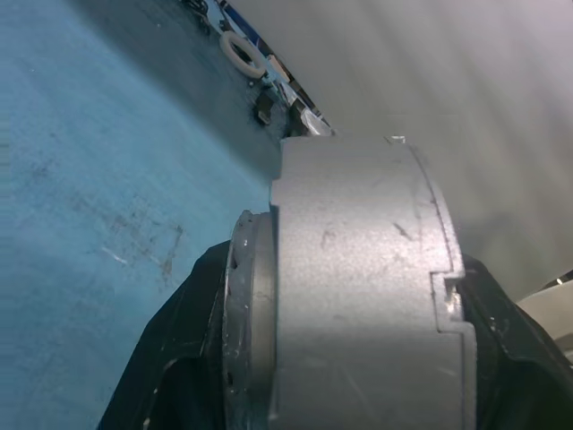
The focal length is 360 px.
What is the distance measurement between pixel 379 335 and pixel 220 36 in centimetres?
61.3

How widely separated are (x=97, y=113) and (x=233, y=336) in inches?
10.28

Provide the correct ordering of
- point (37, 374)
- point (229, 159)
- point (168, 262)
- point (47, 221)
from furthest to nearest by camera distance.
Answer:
point (229, 159) > point (168, 262) > point (47, 221) > point (37, 374)

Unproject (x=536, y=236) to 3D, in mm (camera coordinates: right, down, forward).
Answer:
(603, 48, 848)

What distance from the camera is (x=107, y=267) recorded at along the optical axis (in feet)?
0.623

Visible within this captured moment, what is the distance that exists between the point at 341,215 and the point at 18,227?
170mm

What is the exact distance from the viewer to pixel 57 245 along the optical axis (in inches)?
6.87

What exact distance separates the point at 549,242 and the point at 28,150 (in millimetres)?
1025

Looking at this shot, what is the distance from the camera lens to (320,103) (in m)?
0.686

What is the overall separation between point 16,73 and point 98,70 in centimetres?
7.4

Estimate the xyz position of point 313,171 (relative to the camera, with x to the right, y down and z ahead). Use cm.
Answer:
(0.5, -0.9, 7.3)

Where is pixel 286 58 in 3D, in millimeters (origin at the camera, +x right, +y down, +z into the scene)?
(-2, -288, 639)

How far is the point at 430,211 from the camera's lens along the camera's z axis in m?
0.068

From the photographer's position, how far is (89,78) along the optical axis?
27.9cm

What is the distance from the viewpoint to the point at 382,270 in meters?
0.062

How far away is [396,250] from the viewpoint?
0.209 feet

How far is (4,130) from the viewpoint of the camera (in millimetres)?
191

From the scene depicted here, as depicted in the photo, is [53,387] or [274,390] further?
[53,387]

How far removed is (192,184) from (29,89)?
0.131 m

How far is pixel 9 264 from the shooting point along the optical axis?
15.1 centimetres

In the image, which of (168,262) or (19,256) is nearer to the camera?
(19,256)

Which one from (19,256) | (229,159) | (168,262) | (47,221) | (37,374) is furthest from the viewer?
(229,159)

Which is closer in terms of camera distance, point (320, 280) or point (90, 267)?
point (320, 280)
